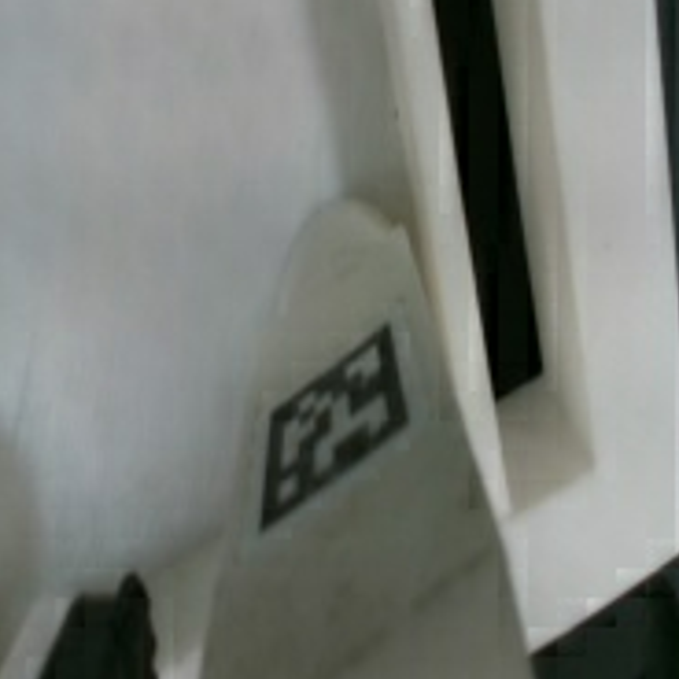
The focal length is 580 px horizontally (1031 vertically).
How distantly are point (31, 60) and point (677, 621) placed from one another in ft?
0.436

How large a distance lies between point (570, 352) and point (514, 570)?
29 mm

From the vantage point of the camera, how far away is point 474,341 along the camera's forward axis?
0.116m

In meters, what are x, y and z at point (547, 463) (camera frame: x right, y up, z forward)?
(0.045, -0.015, 0.126)

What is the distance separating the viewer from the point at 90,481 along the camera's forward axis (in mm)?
144

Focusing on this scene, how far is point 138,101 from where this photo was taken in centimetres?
12.9

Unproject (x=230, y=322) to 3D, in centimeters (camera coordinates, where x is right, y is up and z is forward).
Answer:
(-2.6, 0.2, 13.9)

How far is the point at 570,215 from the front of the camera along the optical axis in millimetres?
110

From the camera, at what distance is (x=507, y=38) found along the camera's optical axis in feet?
0.403

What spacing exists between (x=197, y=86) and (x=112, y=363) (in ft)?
0.139

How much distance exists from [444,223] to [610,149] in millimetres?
32

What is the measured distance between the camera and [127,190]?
0.435 ft

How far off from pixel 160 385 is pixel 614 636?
0.129 meters

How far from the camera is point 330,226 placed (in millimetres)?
135

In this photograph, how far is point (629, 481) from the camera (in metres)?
0.122

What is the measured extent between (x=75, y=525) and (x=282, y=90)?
3.09 inches

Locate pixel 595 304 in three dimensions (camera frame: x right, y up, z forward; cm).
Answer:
(5.1, 0.4, 11.4)

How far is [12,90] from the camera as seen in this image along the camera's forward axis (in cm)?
12.8

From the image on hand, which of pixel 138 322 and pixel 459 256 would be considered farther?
pixel 138 322
